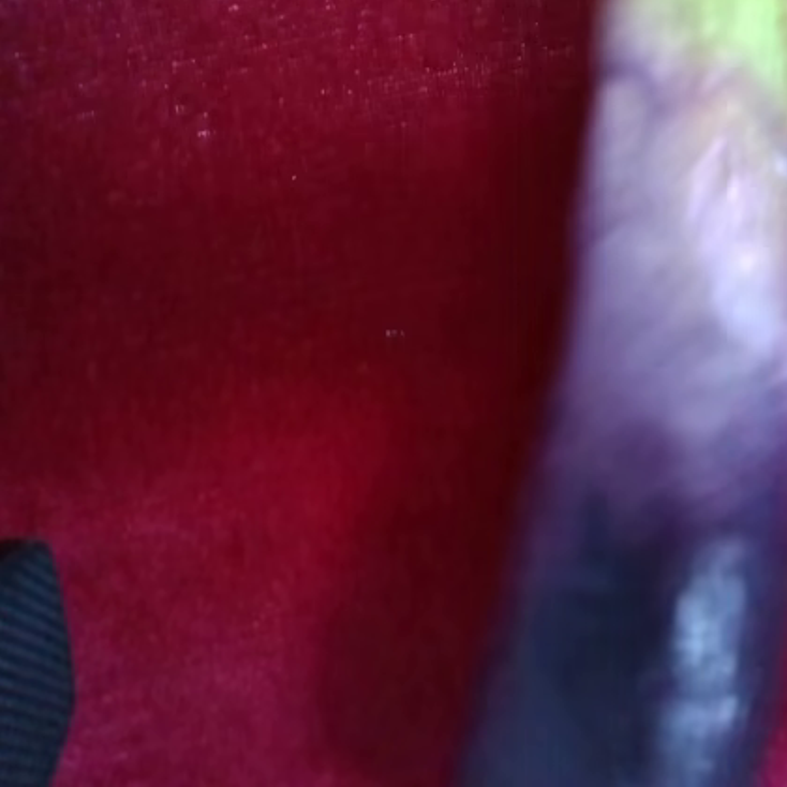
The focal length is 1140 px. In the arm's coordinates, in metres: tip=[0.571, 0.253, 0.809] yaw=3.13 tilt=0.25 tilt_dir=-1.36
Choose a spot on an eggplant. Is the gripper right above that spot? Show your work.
Eggplant: at (694, 356)
Spot straight below the gripper: (535, 445)
Gap right in the picture ≈ 0.024 m
Gap up in the picture ≈ 0.016 m
Picture right, in the arm's axes = (cos(yaw), sin(yaw)) = (cos(3.13), sin(3.13)) = (-1.000, 0.012)
Picture up, in the arm's axes = (-sin(yaw), cos(yaw)) = (-0.012, -1.000)
Move = gap right × picture right + gap up × picture up = 0.024 × (-1.000, 0.012) + 0.016 × (-0.012, -1.000) = (-0.024, -0.016) m
Goal = tip + move = (0.571, 0.253) + (-0.024, -0.016) = (0.547, 0.237) m
Length of the move = √((-0.024)² + (-0.016)²) = 0.029 m
Lined up (within 0.02 m)? 0.029 ≥ 0.02, so no
